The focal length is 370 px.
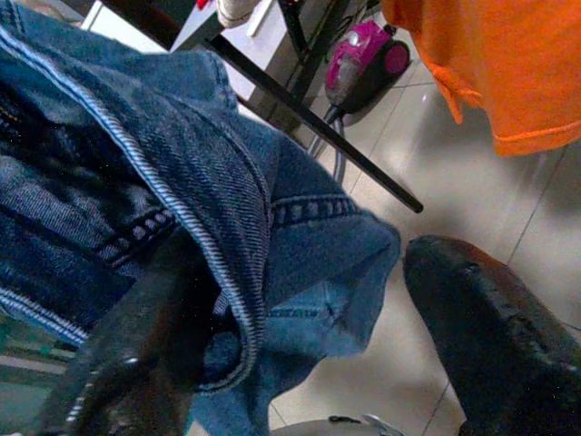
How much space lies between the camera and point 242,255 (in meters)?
0.07

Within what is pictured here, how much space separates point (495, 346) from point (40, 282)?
96 millimetres

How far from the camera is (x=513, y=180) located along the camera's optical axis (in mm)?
750

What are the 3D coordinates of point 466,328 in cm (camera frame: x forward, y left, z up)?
(7.3, -3.6, -2.3)

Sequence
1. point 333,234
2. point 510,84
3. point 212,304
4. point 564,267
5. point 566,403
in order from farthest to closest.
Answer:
point 564,267 > point 510,84 > point 333,234 > point 212,304 > point 566,403

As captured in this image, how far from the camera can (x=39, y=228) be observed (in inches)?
3.70

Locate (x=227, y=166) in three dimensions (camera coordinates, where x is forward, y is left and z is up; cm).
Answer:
(8.5, 1.4, 1.1)

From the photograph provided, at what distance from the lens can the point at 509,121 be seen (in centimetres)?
26.1

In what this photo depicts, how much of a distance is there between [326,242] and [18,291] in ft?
0.28

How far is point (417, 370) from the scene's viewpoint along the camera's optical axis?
74.1cm

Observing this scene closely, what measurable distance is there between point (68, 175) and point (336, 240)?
0.09 metres

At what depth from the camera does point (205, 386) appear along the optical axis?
0.249ft

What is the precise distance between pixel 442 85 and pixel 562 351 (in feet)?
1.07

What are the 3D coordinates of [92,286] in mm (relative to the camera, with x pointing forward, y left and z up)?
(92, 50, -19)

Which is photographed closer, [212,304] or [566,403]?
[566,403]

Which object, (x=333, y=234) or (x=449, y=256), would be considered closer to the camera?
(x=449, y=256)

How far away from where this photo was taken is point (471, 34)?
0.22m

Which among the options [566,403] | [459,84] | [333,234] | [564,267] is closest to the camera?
[566,403]

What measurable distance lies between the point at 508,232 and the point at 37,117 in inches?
31.29

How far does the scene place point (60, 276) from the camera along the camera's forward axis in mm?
88

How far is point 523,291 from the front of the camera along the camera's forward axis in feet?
0.22

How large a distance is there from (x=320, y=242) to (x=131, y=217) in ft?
0.20

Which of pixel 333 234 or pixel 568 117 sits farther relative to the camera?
pixel 568 117
